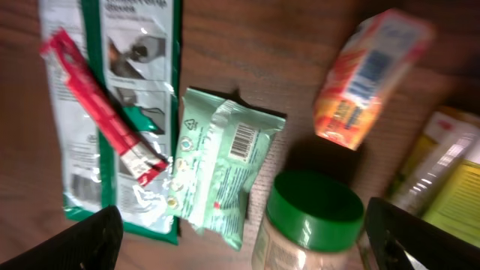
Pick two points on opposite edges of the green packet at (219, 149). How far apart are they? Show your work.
Real span ≈ 11.5 cm
Edges: (193, 226), (236, 103)
Span in pixels = sqrt((236 - 193)^2 + (226 - 103)^2) = 130 px
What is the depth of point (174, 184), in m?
0.211
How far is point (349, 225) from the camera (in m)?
0.149
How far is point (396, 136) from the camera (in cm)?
18.3
